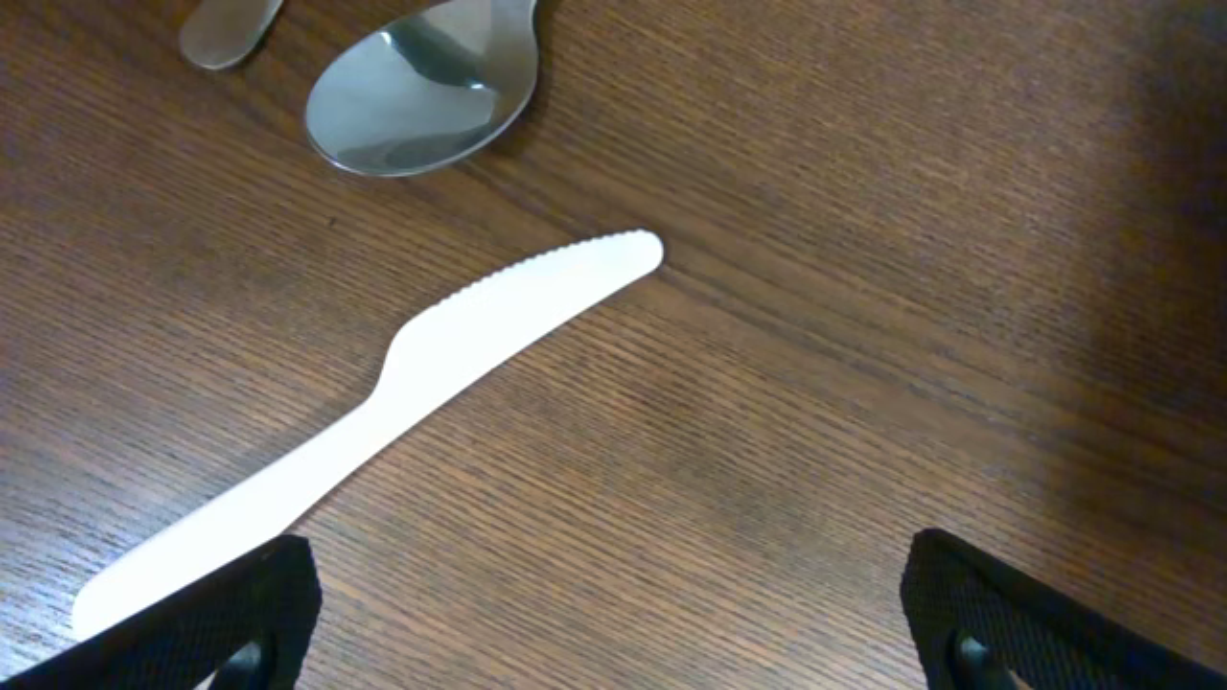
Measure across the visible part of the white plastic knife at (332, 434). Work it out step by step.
Physical size ≈ 17.2 cm
Endpoints: (73, 618), (618, 233)
Size in the image = √((618 − 73)² + (618 − 233)²) = 667 px
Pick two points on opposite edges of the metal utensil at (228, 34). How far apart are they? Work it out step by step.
Physical size ≈ 2.2 cm
Endpoints: (181, 34), (261, 34)
Size in the image = 261 − 181 = 80 px
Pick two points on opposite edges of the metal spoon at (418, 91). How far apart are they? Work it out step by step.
Physical size ≈ 6.2 cm
Endpoints: (307, 129), (535, 53)
Size in the image = √((535 − 307)² + (129 − 53)²) = 240 px
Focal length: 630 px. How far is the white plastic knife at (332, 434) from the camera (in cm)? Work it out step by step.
Distance from the camera = focal length × physical size ÷ size in the image = 630 × 17.2 ÷ 667 = 16.2 cm
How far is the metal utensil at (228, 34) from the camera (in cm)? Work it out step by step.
Distance from the camera = focal length × physical size ÷ size in the image = 630 × 2.2 ÷ 80 = 17.3 cm
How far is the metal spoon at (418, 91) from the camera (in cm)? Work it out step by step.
Distance from the camera = focal length × physical size ÷ size in the image = 630 × 6.2 ÷ 240 = 16.3 cm
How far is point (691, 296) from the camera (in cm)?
16.2
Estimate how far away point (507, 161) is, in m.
0.164
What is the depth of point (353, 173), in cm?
16.5
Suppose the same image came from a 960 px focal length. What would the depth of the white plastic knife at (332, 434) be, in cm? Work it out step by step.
Distance from the camera = focal length × physical size ÷ size in the image = 960 × 17.2 ÷ 667 = 24.8 cm
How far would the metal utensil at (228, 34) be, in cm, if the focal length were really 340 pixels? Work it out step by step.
Distance from the camera = focal length × physical size ÷ size in the image = 340 × 2.2 ÷ 80 = 9.4 cm
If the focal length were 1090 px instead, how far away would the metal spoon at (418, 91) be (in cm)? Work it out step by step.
Distance from the camera = focal length × physical size ÷ size in the image = 1090 × 6.2 ÷ 240 = 28.2 cm
